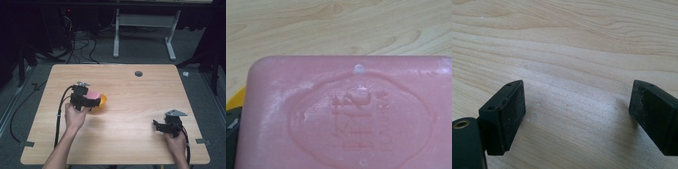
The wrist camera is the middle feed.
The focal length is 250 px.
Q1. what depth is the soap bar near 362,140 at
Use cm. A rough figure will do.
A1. The soap bar near 362,140 lies at roughly 7 cm from the camera.

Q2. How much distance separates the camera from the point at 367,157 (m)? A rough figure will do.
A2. The point at 367,157 is at a depth of 0.07 m.

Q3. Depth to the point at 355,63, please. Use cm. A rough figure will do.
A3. Looking through the camera, the point at 355,63 is about 8 cm away.

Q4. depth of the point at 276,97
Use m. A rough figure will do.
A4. In this image, the depth of the point at 276,97 is roughly 0.08 m.

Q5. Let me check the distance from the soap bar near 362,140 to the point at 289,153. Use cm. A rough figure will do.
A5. The actual distance between the soap bar near 362,140 and the point at 289,153 is close to 2 cm.

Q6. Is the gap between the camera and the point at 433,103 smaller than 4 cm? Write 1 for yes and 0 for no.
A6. 0

